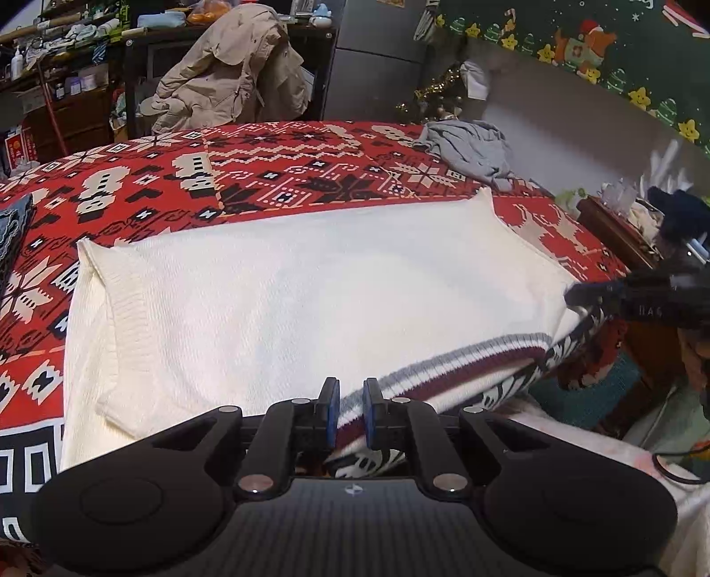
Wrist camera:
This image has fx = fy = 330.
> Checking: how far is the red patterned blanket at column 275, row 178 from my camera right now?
Roughly 13.9 inches.
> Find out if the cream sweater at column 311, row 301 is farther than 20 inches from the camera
No
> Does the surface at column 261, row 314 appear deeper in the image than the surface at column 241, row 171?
No
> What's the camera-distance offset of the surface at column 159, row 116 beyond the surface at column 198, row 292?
Close to 21.3 inches.
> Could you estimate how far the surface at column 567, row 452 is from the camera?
2.5 inches or so.
